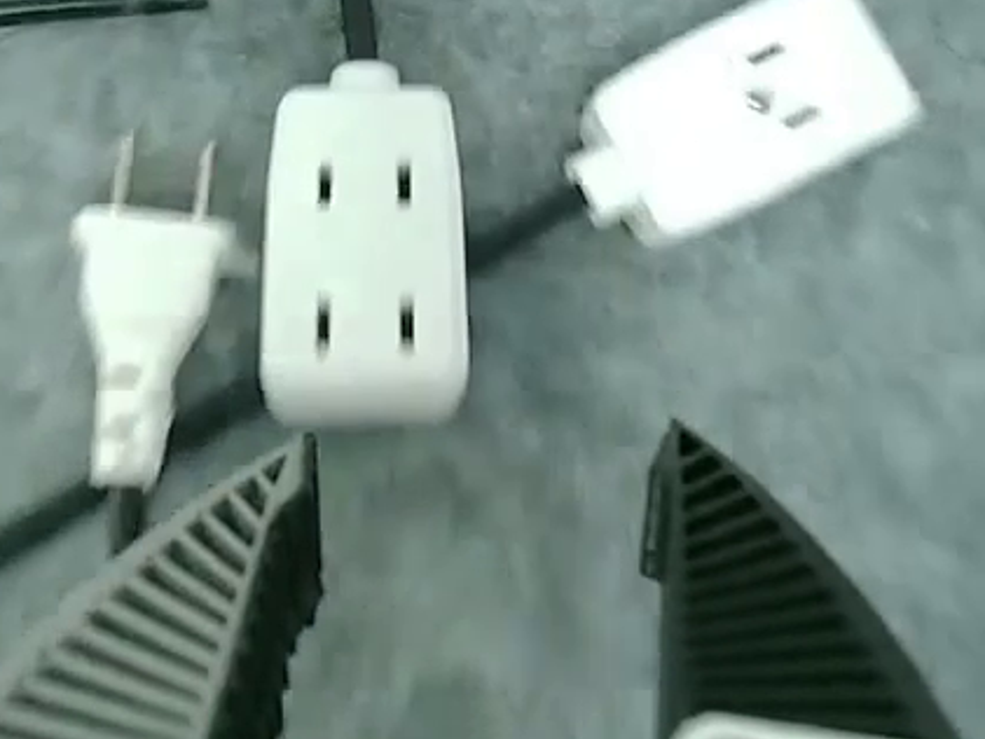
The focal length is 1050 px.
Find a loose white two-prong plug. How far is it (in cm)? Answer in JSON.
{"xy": [141, 293], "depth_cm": 15.7}
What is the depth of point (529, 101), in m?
0.19
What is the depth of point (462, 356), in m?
0.15
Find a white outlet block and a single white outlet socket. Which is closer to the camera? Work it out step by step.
White outlet block: at (363, 258), depth ≈ 15.5 cm
Single white outlet socket: at (749, 111), depth ≈ 17.7 cm
Compare the depths: 15.5 < 17.7
Closer to the camera: white outlet block
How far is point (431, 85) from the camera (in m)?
0.19
